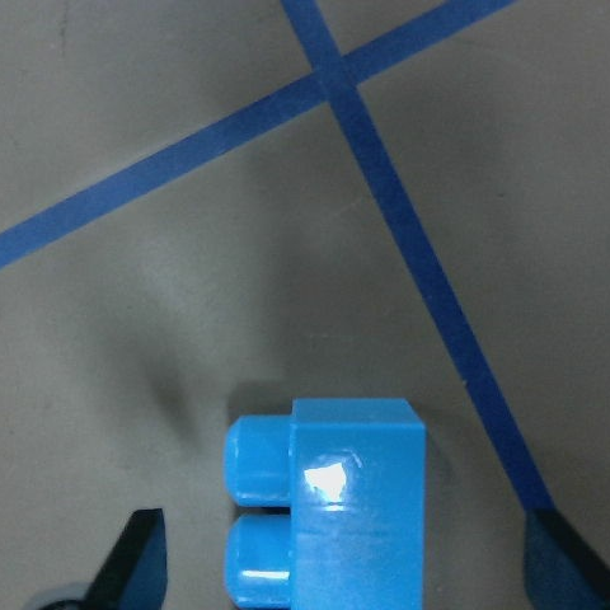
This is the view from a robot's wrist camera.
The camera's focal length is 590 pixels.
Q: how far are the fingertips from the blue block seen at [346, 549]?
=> 10 mm
